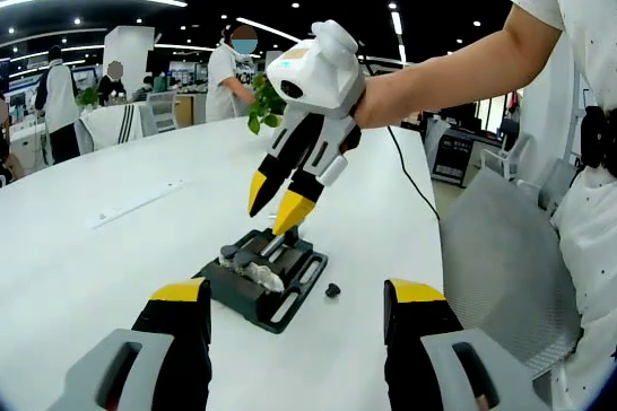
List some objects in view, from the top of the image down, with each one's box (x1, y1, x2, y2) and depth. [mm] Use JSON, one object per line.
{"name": "green potted plant", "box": [247, 72, 286, 134], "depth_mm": 826}
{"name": "small black knob", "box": [280, 80, 303, 99], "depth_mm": 205}
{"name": "white office chair", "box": [146, 91, 180, 133], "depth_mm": 2920}
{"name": "white ruler", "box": [88, 180, 184, 229], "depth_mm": 451}

